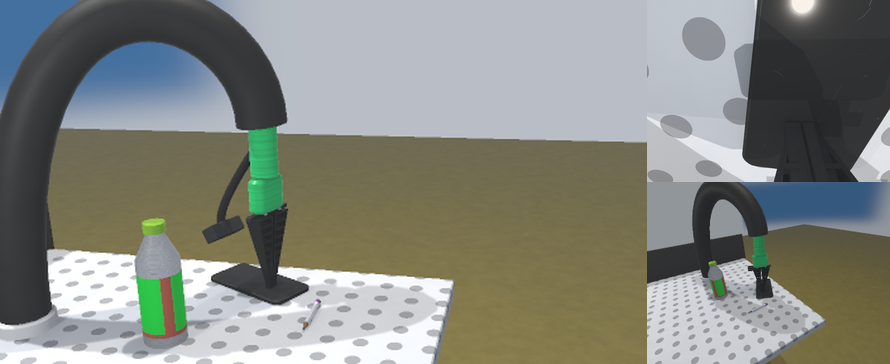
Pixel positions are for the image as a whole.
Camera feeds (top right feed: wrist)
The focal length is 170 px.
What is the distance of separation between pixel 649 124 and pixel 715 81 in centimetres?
6.0

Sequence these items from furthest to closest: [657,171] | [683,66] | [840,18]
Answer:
[657,171]
[683,66]
[840,18]

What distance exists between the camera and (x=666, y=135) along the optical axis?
4.74 inches

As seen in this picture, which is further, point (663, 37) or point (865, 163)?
point (865, 163)

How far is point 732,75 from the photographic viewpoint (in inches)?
3.71

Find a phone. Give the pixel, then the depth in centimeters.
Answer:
(817, 74), 8.3 centimeters

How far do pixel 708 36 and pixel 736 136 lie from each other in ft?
0.22

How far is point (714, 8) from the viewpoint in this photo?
0.254ft

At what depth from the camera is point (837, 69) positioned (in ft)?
0.27

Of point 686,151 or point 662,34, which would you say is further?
point 686,151

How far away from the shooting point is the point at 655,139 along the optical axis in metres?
0.12

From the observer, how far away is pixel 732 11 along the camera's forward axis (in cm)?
7.8

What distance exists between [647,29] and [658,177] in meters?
0.13

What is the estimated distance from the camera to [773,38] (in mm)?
75

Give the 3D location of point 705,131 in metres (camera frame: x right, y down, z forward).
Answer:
(-0.043, 0.027, 0.117)

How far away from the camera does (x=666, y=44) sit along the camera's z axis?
8.7 cm

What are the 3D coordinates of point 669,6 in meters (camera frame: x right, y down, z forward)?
(-0.045, -0.038, 0.078)

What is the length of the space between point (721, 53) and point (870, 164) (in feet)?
0.43
